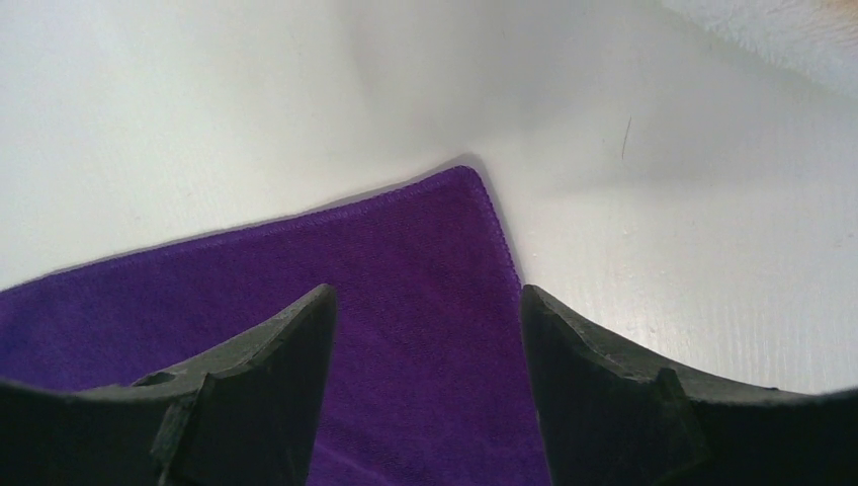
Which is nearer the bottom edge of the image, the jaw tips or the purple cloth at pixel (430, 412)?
The purple cloth at pixel (430, 412).
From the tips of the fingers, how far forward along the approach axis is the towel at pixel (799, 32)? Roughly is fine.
~6 centimeters.
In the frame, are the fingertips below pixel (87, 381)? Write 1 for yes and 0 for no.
0.
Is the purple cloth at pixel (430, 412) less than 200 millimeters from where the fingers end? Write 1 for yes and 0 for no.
1
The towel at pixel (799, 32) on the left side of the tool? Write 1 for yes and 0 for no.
0
